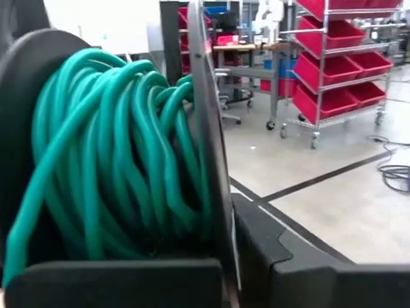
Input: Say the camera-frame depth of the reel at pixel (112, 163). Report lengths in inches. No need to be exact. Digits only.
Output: 3
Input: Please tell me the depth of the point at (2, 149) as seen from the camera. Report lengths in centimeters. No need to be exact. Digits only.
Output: 7
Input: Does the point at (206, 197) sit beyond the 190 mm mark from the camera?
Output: No
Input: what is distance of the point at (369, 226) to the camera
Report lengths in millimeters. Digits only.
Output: 1670
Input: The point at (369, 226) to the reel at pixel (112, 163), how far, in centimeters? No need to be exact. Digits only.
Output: 194
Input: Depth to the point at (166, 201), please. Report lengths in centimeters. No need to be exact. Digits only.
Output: 8
